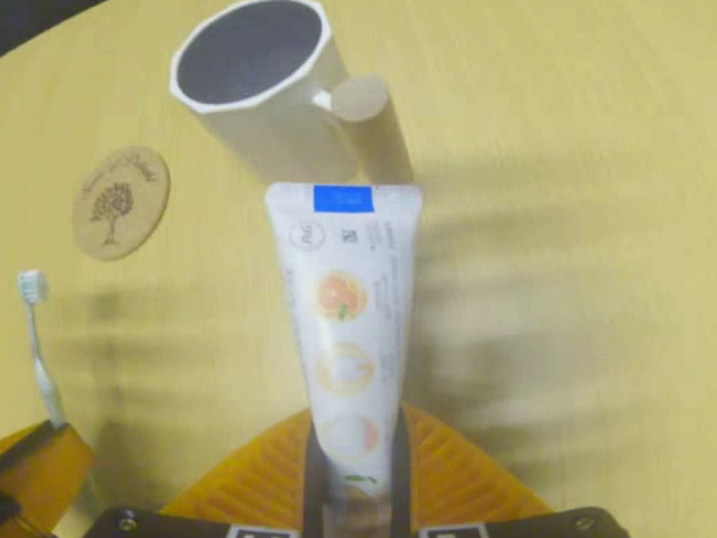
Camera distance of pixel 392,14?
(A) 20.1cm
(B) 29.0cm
B
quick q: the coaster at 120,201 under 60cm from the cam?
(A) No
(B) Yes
B
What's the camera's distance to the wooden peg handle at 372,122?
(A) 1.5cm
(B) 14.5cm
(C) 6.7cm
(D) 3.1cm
B
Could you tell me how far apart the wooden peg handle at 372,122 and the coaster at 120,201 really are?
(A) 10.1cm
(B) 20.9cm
B
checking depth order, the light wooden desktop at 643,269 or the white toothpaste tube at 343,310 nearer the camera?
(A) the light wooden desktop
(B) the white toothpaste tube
B
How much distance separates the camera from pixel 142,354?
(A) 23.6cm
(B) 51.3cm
A
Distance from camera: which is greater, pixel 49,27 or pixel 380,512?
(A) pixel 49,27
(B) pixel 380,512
A
